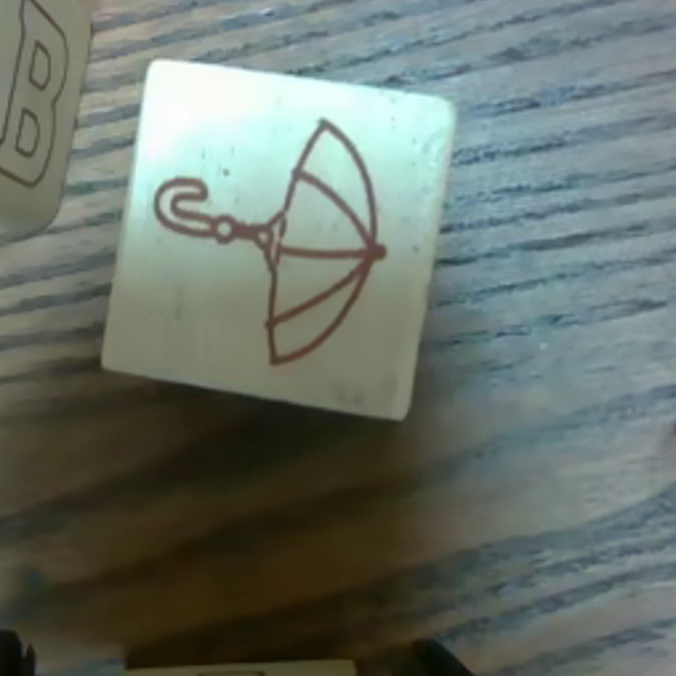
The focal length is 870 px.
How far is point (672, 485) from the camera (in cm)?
10.6
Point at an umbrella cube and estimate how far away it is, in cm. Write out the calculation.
Position in the image: (291, 169)
Edge pixels: (254, 394), (305, 81)
Size in the image = sqrt((305 - 254)^2 + (394 - 81)^2) = 317 px
Real size ≈ 2.9 cm
Distance = focal length * real size / size in the image = 870 * 2.9 / 317 = 8.0 cm
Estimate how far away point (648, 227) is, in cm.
10.6
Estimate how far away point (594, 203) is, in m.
0.106
